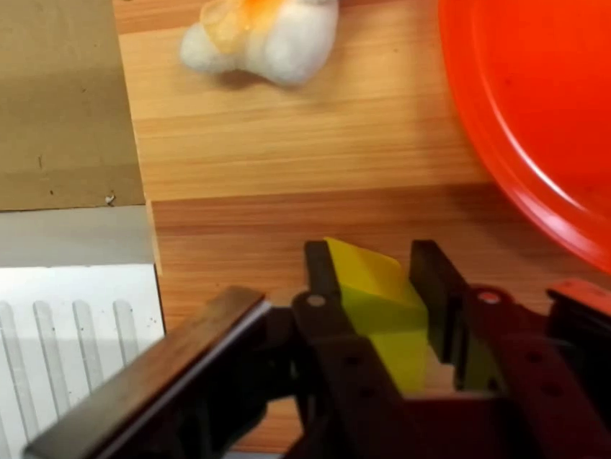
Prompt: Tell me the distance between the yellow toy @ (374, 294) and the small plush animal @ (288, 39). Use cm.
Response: 7.7 centimetres or so.

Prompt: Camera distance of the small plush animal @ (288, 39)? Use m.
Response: The camera is 0.146 metres from the small plush animal @ (288, 39).

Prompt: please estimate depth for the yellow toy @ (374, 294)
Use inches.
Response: Depth: 6.1 inches.

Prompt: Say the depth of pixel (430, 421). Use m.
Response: Close to 0.088 metres.

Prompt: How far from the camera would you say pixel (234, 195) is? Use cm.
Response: Estimated at 19.4 centimetres.

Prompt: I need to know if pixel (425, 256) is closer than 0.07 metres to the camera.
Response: no

